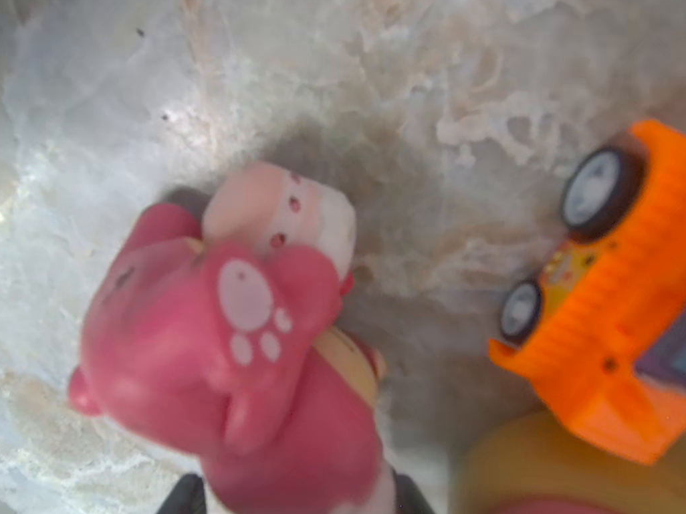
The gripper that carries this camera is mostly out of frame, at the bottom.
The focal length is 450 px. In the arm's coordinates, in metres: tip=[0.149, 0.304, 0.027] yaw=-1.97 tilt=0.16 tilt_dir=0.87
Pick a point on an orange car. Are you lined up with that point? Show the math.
Orange car: pixel (682, 305)
Where the gripper would land: (299, 440)
Error right in the picture ≈ 0.052 m
Error up in the picture ≈ 0.055 m
Picture right, in the arm's axes = (cos(yaw), sin(yaw)) = (cos(-1.97), sin(-1.97)) = (-0.389, -0.921)
Picture up, in the arm's axes = (-sin(yaw), cos(yaw)) = (0.921, -0.389)
Move = error right × picture right + error up × picture up = 0.052 × (-0.389, -0.921) + 0.055 × (0.921, -0.389) = (0.030, -0.069) m
Target = tip + move = (0.149, 0.304) + (0.030, -0.069) = (0.179, 0.235) m
Length of the move = √(0.030² + (-0.069)²) = 0.075 m
Lined up (within 0.02 m)? 0.075 ≥ 0.02, so no
